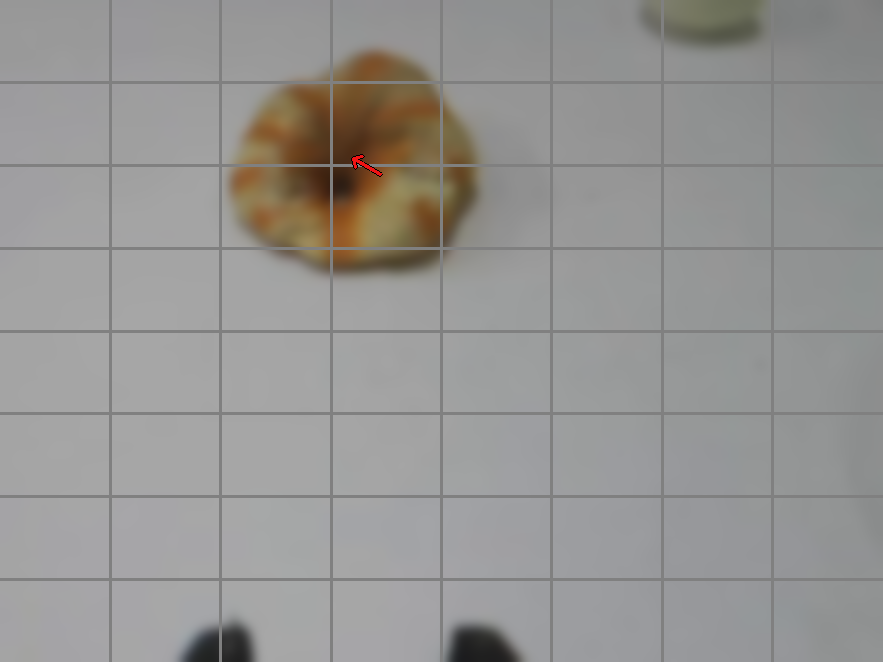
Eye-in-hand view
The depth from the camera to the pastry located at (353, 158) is 45.1 cm.
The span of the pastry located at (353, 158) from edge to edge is 9.7 cm.
